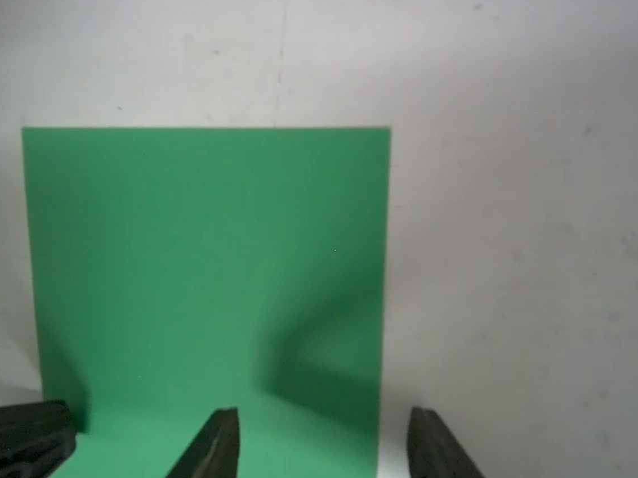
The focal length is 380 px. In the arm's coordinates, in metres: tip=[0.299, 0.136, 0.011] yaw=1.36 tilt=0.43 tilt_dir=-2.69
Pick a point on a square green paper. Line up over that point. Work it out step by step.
Square green paper: at (209, 237)
Spot straight below the gripper: (329, 407)
Offset right in the picture ≈ -0.036 m
Offset up in the picture ≈ 0.042 m
Picture right, in the arm's axes = (cos(yaw), sin(yaw)) = (cos(1.36), sin(1.36)) = (0.209, 0.978)
Picture up, in the arm's axes = (-sin(yaw), cos(yaw)) = (-0.978, 0.209)
Move = offset right × picture right + offset up × picture up = -0.036 × (0.209, 0.978) + 0.042 × (-0.978, 0.209) = (-0.049, -0.026) m
Goal = tip + move = (0.299, 0.136) + (-0.049, -0.026) = (0.250, 0.110) m
Distance to move = √((-0.049)² + (-0.026)²) = 0.055 m
Already lined up (within 0.02 m)? 0.055 ≥ 0.02, so no
